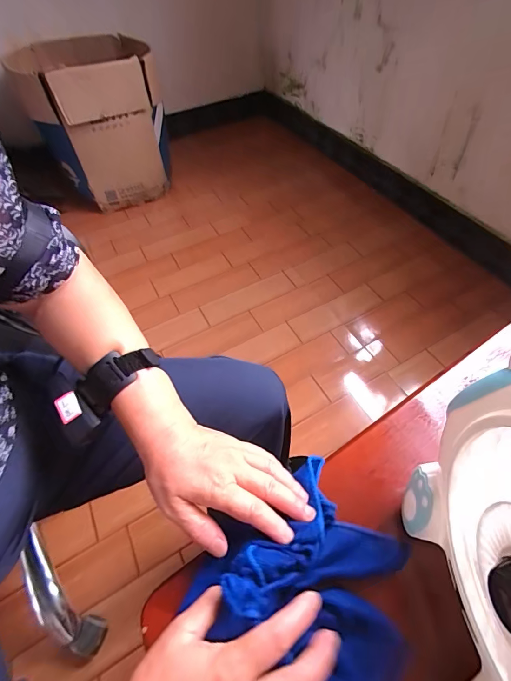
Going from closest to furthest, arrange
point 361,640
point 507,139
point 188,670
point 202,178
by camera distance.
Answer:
point 188,670, point 361,640, point 507,139, point 202,178

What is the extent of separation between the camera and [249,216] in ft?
4.694

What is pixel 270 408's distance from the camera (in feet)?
1.701

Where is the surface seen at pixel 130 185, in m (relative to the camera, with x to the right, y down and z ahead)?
(-0.491, -0.619, 1.422)

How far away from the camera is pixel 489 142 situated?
1.030 m

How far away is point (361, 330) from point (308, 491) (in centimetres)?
83.2

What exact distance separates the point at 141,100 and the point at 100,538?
51.54 inches

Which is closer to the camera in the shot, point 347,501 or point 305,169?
point 347,501

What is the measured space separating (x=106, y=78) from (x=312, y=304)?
1.001 m

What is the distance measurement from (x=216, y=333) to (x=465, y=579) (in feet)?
2.962

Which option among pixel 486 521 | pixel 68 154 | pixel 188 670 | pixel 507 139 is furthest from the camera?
pixel 68 154

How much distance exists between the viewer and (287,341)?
1086mm

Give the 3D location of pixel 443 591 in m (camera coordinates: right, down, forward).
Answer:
(0.176, 0.231, 0.347)

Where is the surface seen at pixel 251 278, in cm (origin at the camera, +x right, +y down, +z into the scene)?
(-1.0, -22.1, 124.7)

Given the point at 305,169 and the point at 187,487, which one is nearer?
the point at 187,487

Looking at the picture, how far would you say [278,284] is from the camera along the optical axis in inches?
47.80

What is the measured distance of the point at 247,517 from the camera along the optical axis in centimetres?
32.3

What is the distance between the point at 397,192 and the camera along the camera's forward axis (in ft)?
4.332

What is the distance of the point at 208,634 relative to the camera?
29.1 cm

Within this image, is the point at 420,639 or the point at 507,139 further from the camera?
the point at 507,139

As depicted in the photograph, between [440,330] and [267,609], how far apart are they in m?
0.985

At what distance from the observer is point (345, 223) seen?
1.333 m

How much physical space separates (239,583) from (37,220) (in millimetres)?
335
